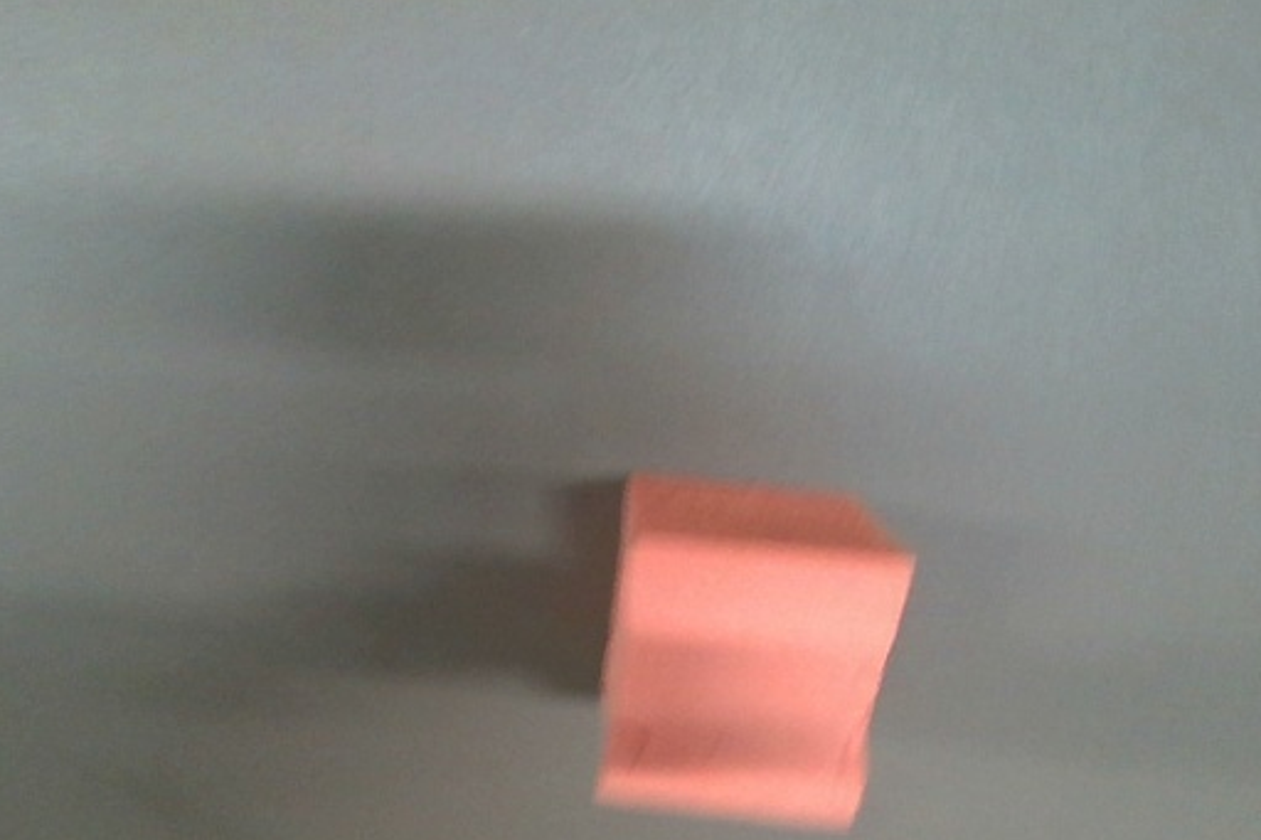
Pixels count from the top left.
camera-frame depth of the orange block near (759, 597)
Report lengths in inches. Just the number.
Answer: 7.9
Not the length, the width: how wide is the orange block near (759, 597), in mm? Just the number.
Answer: 59
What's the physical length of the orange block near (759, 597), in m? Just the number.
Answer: 0.082
